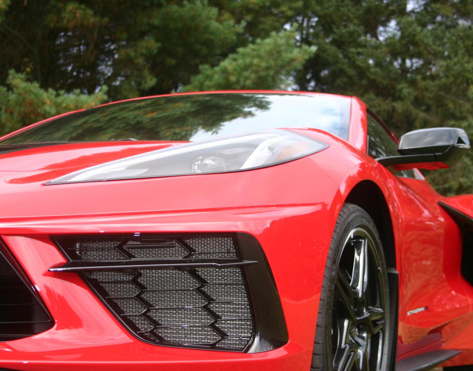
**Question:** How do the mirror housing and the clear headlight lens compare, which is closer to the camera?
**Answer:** clear headlight lens

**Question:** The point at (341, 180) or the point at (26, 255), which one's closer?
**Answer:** point at (26, 255)

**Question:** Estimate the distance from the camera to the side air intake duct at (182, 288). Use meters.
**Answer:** 1.71

